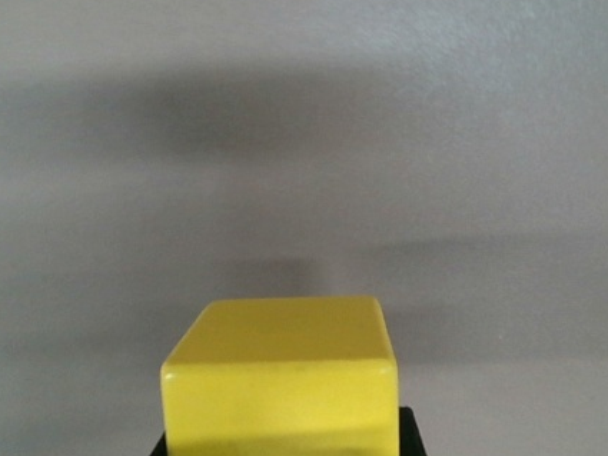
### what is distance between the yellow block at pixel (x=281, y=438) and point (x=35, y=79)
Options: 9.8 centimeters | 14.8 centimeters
14.8 centimeters

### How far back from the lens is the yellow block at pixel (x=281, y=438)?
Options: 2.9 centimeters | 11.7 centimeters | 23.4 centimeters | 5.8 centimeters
11.7 centimeters

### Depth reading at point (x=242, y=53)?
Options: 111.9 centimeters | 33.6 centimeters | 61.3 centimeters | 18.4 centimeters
18.4 centimeters

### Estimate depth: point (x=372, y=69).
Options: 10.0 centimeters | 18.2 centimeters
18.2 centimeters

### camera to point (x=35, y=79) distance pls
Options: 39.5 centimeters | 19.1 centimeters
19.1 centimeters

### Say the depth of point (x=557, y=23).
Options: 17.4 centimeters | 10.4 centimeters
17.4 centimeters

